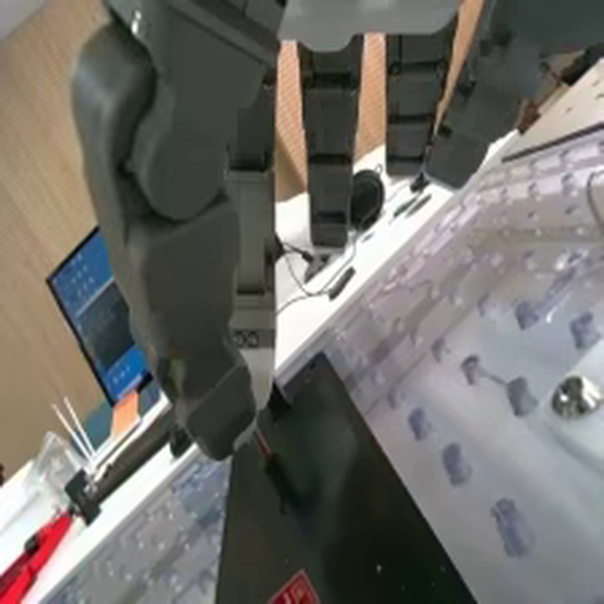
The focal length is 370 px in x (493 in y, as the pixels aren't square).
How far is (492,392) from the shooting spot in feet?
0.382

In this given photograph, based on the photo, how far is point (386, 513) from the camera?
0.098m

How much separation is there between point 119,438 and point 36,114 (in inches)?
89.93

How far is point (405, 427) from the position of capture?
0.135 meters

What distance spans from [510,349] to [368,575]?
7.6 centimetres

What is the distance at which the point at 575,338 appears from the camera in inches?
4.26

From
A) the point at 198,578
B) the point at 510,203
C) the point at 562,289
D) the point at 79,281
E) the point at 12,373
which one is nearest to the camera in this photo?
the point at 562,289

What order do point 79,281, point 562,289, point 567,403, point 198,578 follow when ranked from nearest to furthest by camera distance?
point 567,403 < point 562,289 < point 198,578 < point 79,281

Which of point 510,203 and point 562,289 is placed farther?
point 510,203

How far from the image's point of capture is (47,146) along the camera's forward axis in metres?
2.568

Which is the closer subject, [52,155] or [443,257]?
[443,257]

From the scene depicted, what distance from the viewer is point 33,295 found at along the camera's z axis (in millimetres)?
2556

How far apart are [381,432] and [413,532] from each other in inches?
2.20

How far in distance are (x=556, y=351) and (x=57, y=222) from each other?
10.203 ft

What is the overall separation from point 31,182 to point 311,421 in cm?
315.9

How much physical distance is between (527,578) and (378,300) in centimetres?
18.7

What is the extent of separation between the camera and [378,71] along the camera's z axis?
8.045ft

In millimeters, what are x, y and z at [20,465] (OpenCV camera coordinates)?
(-1975, 858, 2532)

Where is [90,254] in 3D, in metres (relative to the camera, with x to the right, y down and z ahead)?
(-0.547, -0.087, 0.930)

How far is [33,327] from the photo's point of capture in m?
2.537

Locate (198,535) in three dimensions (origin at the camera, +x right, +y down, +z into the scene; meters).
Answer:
(-0.055, 0.091, 0.188)

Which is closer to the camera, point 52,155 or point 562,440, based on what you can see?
point 562,440

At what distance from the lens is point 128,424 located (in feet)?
2.901
